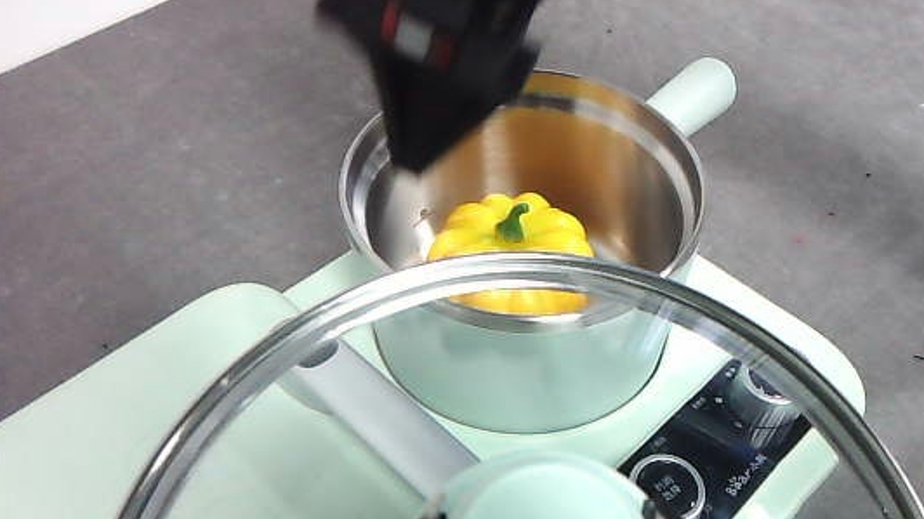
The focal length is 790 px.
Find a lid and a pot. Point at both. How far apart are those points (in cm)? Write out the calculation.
Lid: at (308, 460), depth ≈ 31.7 cm
Pot: at (608, 157), depth ≈ 39.7 cm
Gap across the image ≈ 19.0 cm
Depth gap = 39.7 − 31.7 = 8.0 cm
Distance = √(gap across the image² + depth gap²) = √(19.0² + 8.0²) = 20.6 cm
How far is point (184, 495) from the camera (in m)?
0.31
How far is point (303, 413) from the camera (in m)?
0.33
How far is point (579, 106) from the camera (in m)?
0.39
